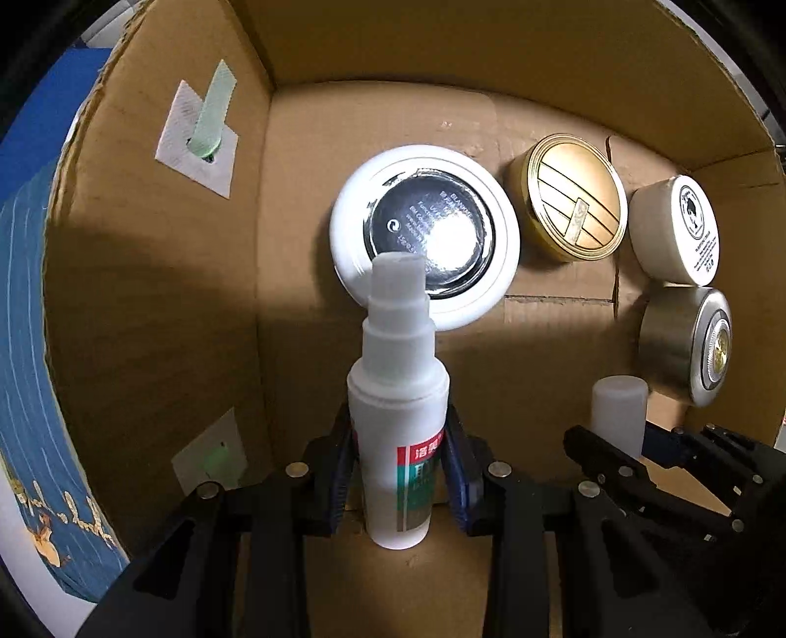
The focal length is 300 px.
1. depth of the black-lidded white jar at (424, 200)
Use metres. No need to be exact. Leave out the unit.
0.10
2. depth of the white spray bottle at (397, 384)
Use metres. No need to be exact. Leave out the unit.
0.08
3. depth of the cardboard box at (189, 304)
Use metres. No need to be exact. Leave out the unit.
0.08
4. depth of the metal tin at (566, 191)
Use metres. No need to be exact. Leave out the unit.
0.11
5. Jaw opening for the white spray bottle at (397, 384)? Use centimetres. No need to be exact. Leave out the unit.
3
